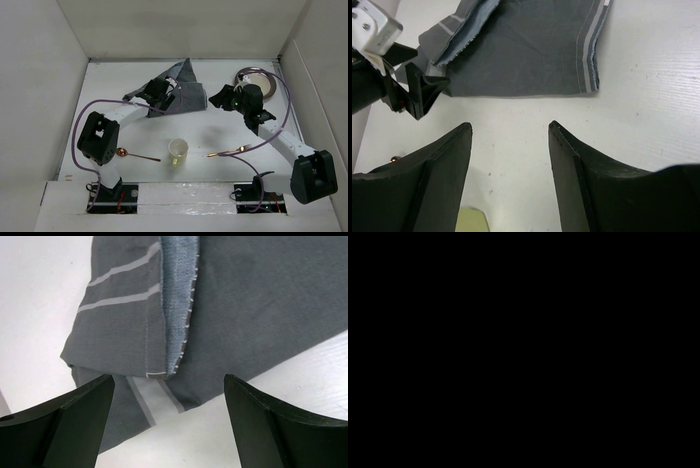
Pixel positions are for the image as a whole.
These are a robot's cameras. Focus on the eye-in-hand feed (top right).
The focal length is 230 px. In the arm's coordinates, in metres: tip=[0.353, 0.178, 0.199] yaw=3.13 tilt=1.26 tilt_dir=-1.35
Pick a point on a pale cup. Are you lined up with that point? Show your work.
Pale cup: at (468, 223)
Where the gripper would land if lowered vertically: (594, 144)
Error right in the image ≈ -0.182 m
Error up in the image ≈ -0.101 m
Image right, in the arm's axes = (cos(yaw), sin(yaw)) = (cos(3.13), sin(3.13)) = (-1.000, 0.012)
Image up, in the arm's axes = (-sin(yaw), cos(yaw)) = (-0.012, -1.000)
Move = error right × image right + error up × image up = -0.182 × (-1.000, 0.012) + (-0.101) × (-0.012, -1.000) = (0.183, 0.099) m
Goal = tip + move = (0.353, 0.178) + (0.183, 0.099) = (0.536, 0.277) m
Distance to move = √(0.183² + 0.099²) = 0.208 m
Lined up (within 0.02 m)? 0.208 ≥ 0.02, so no
